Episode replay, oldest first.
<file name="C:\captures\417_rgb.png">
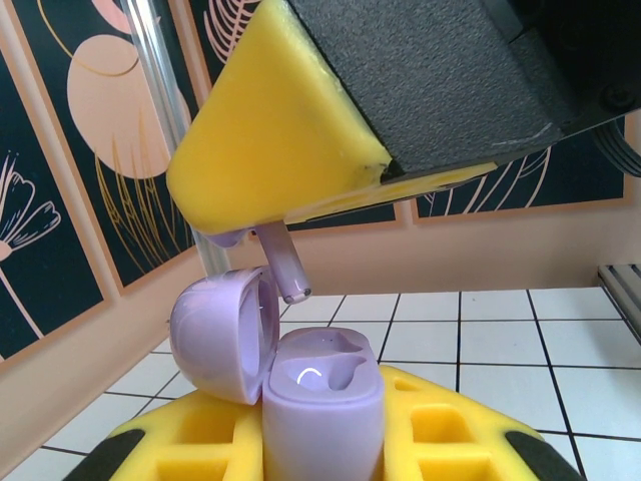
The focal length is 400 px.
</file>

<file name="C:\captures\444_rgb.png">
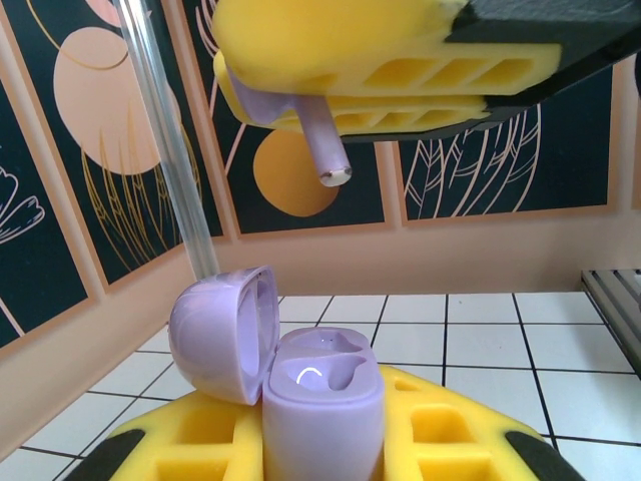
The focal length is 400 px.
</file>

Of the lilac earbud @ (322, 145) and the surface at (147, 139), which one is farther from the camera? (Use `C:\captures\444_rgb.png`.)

the surface at (147, 139)

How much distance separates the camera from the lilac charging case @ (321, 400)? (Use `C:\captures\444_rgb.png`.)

6 cm

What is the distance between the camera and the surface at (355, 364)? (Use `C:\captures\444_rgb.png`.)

7 cm

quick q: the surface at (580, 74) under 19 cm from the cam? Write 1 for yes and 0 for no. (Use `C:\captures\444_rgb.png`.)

1

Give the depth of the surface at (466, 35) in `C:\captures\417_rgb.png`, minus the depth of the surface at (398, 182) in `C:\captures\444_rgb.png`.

-63 cm

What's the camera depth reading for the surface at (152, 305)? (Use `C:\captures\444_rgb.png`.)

75 cm

